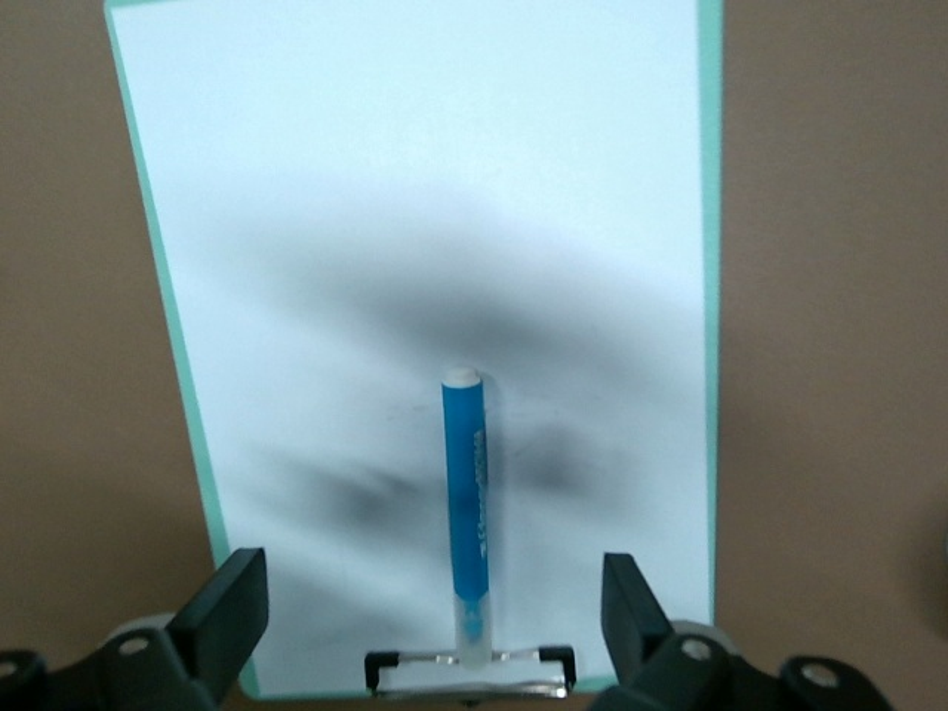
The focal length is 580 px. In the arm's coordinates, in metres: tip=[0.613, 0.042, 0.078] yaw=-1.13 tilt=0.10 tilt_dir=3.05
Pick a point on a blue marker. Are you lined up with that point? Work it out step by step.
Blue marker: at (467, 504)
Spot straight below the gripper: (457, 473)
Offset right in the picture ≈ 0.003 m
Offset up in the picture ≈ -0.014 m
Picture right, in the arm's axes = (cos(yaw), sin(yaw)) = (cos(-1.13), sin(-1.13)) = (0.427, -0.904)
Picture up, in the arm's axes = (-sin(yaw), cos(yaw)) = (0.904, 0.427)
Move = offset right × picture right + offset up × picture up = 0.003 × (0.427, -0.904) + (-0.014) × (0.904, 0.427) = (-0.011, -0.009) m
Goal = tip + move = (0.613, 0.042) + (-0.011, -0.009) = (0.602, 0.033) m
Length of the move = √((-0.011)² + (-0.009)²) = 0.014 m
Lined up (within 0.02 m)? 0.014 < 0.02, so yes
